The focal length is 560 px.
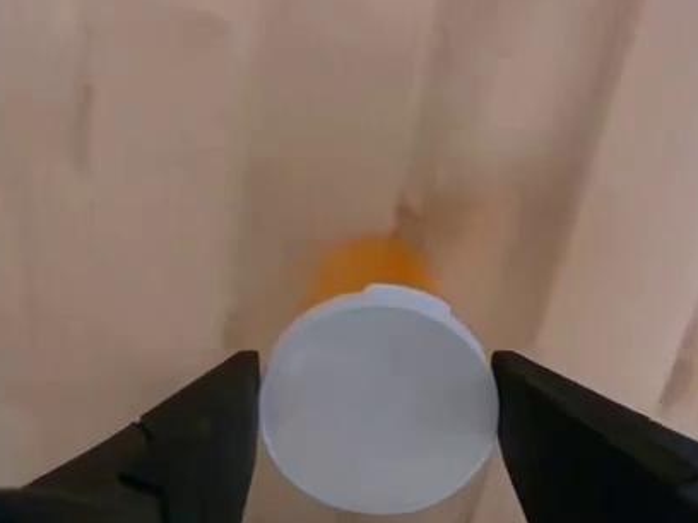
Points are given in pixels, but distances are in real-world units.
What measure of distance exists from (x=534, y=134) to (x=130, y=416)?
0.152 meters

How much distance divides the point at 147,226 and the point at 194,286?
0.022 metres

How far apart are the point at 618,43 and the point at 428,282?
3.10 inches

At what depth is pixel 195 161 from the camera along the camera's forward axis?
0.516ft

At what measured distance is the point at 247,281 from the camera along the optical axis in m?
0.166

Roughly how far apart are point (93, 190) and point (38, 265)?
31 mm

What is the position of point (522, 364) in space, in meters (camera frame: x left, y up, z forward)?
(-0.030, -0.018, 0.098)

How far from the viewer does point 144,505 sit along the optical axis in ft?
0.176

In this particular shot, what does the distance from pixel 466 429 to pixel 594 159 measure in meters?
0.090

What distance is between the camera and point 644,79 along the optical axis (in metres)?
0.147

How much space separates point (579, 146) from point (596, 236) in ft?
0.085

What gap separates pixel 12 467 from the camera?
18.9cm

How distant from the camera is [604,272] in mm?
160

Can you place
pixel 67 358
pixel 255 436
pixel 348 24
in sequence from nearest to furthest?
1. pixel 255 436
2. pixel 348 24
3. pixel 67 358

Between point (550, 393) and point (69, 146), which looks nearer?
point (550, 393)

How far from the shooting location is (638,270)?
6.29 inches

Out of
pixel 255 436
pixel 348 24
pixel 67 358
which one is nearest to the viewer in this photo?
pixel 255 436

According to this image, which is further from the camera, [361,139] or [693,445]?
[361,139]

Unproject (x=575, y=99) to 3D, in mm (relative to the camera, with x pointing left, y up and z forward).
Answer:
(-59, 42, 149)

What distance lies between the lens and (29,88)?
154 mm

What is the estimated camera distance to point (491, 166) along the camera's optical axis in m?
0.154

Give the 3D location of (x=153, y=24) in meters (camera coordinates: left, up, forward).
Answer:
(0.053, 0.064, 0.148)

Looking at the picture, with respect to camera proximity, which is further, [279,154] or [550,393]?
[279,154]
